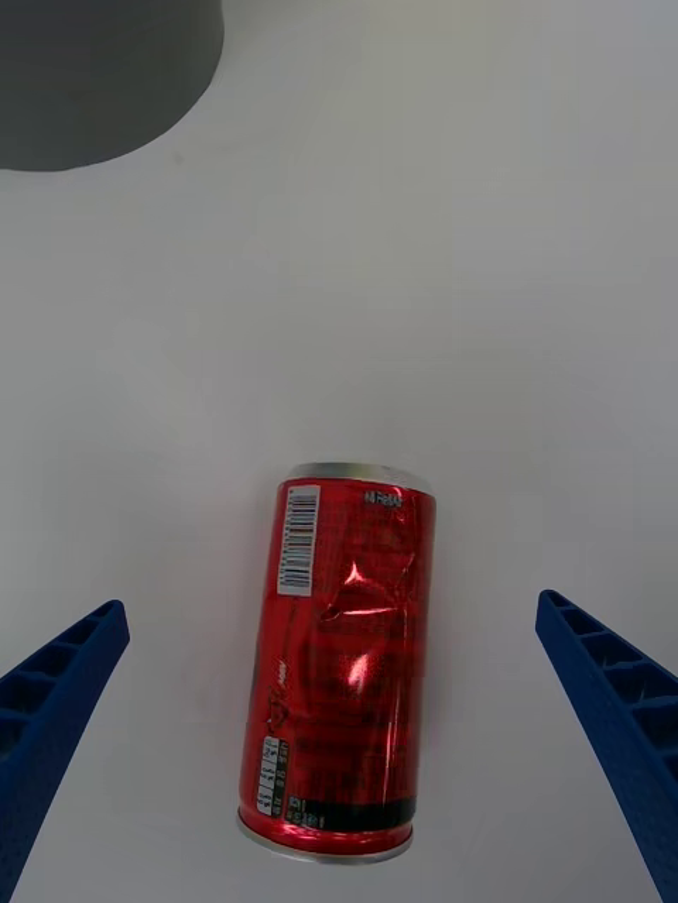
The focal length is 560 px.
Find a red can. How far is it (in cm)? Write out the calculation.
Position in the image: (332, 738)
Endpoints: (323, 859), (350, 464)
Size in the image = sqrt((350 - 323)^2 + (859 - 464)^2) = 396 px
Real size: about 10.4 cm
Distance from the camera = focal length * real size / size in the image = 560 * 10.4 / 396 = 14.7 cm
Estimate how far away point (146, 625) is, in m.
0.197
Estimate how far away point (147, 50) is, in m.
0.211
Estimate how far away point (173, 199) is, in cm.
24.3
